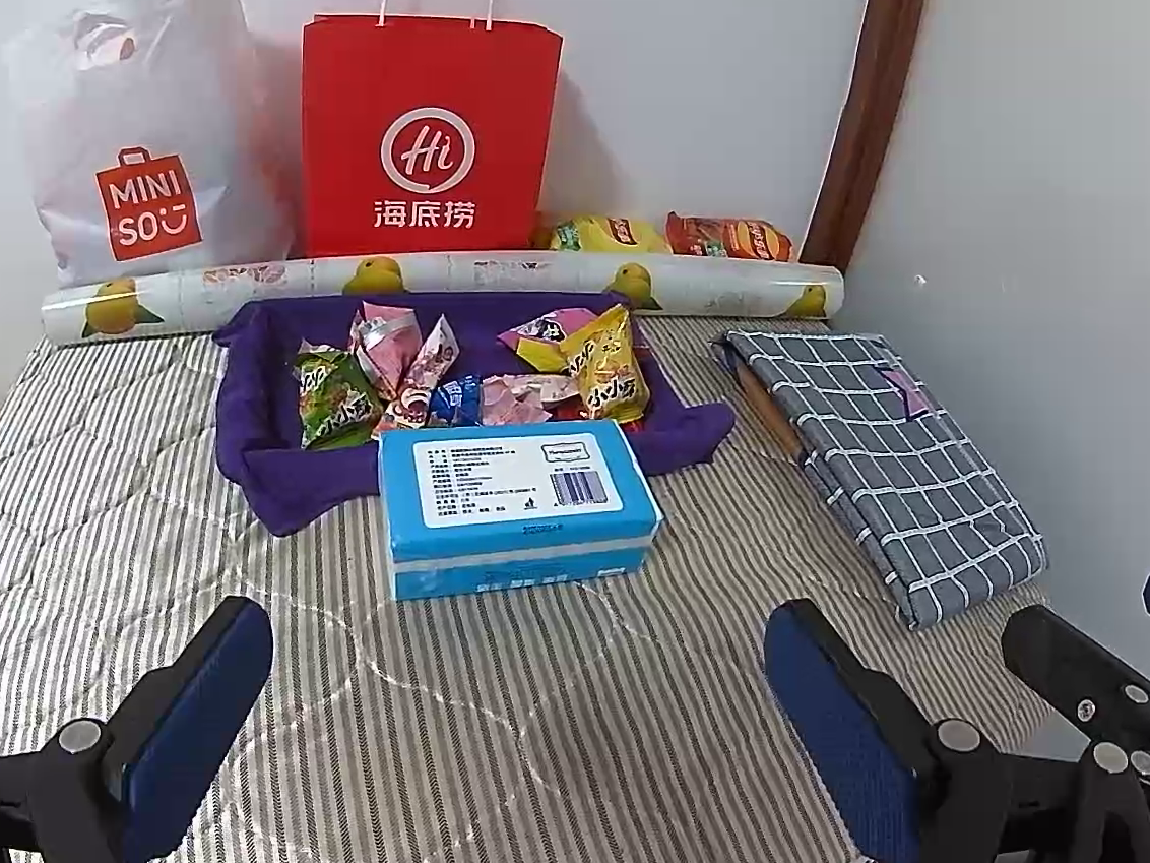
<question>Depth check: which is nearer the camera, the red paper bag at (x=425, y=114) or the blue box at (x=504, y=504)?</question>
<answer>the blue box</answer>
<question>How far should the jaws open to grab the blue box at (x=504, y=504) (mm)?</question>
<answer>98 mm</answer>
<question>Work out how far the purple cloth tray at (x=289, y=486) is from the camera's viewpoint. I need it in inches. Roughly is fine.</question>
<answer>15 in</answer>
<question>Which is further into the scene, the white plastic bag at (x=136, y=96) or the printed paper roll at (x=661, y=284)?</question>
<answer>the printed paper roll</answer>
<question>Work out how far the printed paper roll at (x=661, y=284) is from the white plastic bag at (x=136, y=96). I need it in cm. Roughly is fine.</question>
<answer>52 cm</answer>
